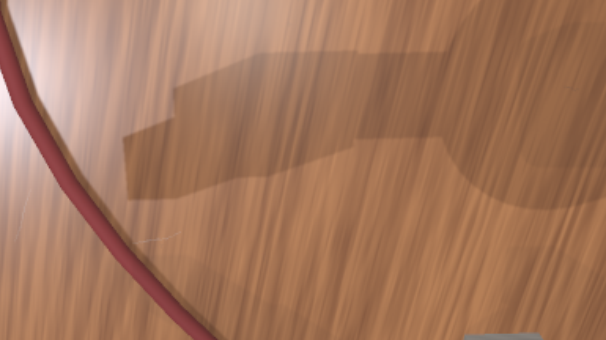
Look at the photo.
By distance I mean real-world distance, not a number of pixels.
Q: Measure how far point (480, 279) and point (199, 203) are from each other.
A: 3 inches
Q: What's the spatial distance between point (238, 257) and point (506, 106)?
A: 3 inches
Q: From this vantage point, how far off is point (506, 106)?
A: 8 inches
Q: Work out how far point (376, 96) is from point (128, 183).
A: 3 inches
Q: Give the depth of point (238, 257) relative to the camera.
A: 8 inches
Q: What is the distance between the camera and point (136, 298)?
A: 8 inches
